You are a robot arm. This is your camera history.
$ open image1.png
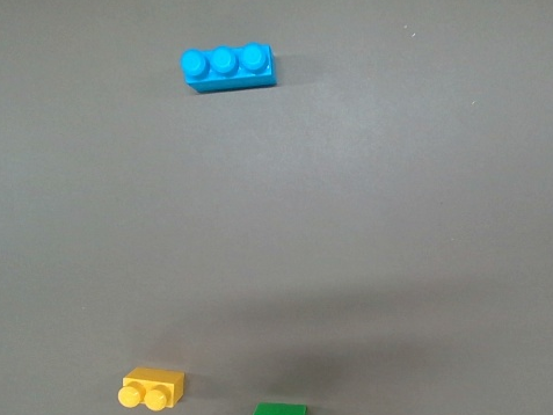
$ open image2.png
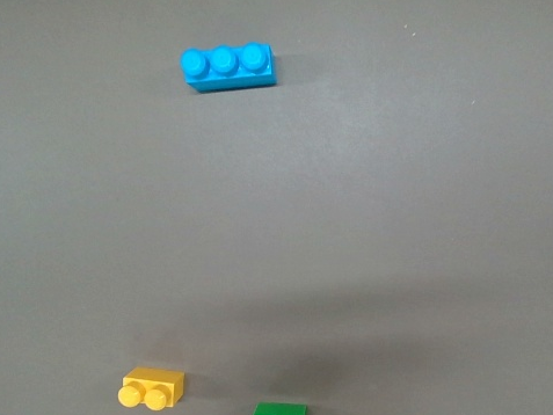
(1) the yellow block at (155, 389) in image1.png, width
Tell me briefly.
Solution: Best guess: 73 mm.
